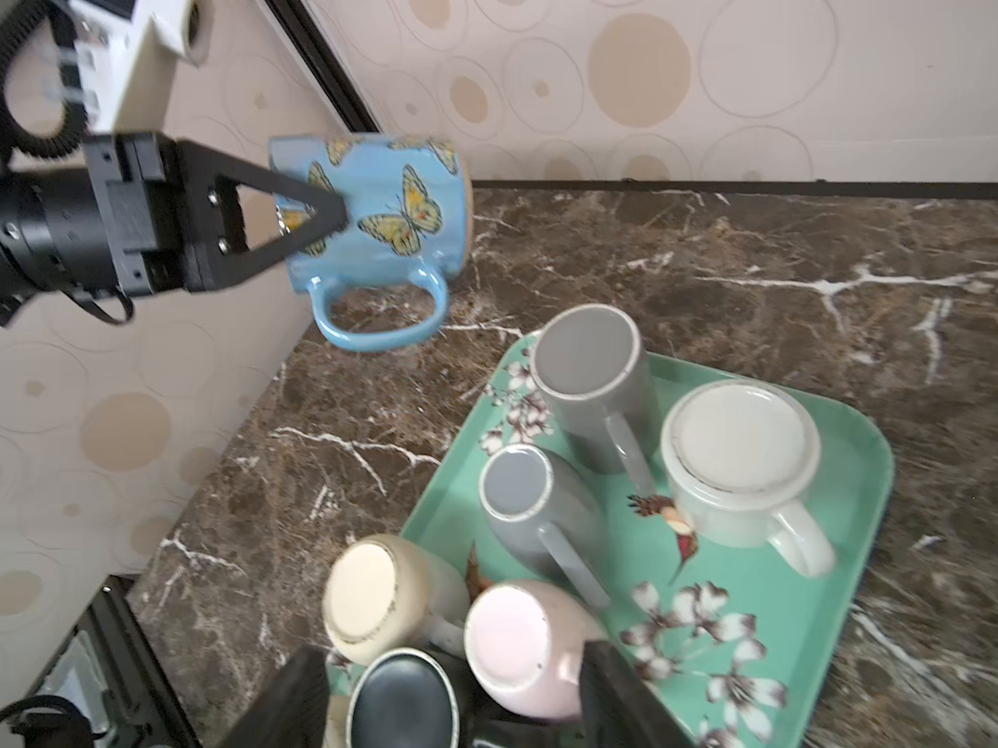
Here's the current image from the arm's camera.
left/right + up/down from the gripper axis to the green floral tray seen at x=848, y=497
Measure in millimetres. right by 261 millimetres / down by 98 millimetres
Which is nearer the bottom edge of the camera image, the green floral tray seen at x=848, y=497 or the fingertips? the fingertips
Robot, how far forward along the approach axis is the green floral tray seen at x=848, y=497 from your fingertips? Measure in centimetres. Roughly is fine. 19 centimetres
